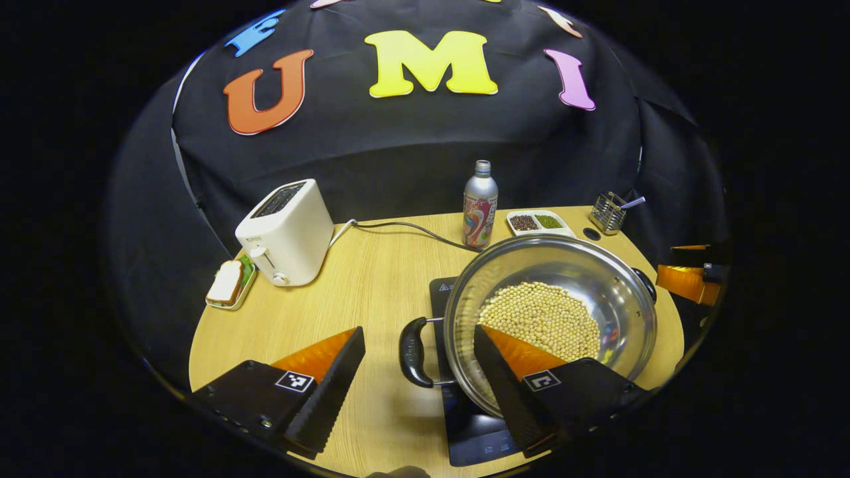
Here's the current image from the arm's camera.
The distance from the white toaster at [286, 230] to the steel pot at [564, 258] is 42 centimeters.
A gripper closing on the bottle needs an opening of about 6 centimeters.
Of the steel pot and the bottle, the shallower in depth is the steel pot.
